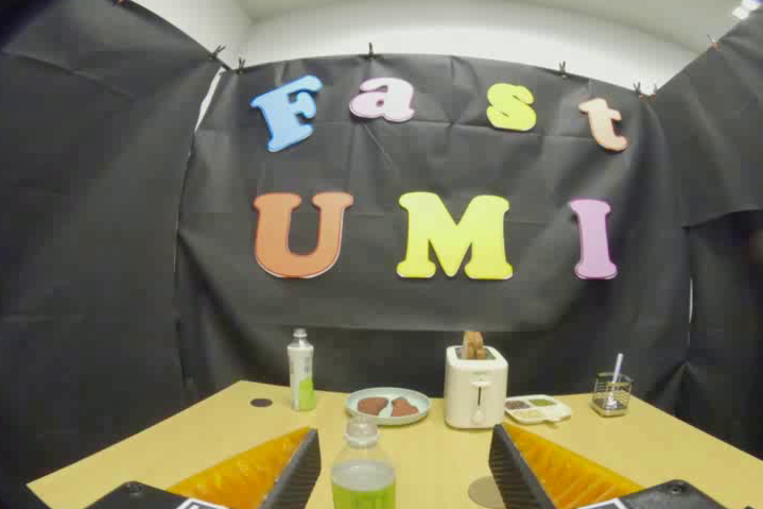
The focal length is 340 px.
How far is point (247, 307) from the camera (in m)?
0.890
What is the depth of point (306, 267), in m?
0.932
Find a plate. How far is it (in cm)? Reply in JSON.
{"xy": [384, 414], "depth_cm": 68.2}
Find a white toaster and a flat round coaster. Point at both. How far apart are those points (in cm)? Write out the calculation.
White toaster: pixel (475, 387), depth ≈ 63.8 cm
Flat round coaster: pixel (485, 492), depth ≈ 39.1 cm
Gap across the image ≈ 11.1 cm
Depth gap = 63.8 - 39.1 = 24.7 cm
Straight-line distance = sqrt(gap across the image^2 + depth gap^2) = sqrt(11.1^2 + 24.7^2) = 27.1 cm
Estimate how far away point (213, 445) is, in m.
0.451
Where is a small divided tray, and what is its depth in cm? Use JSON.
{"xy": [537, 408], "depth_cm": 71.1}
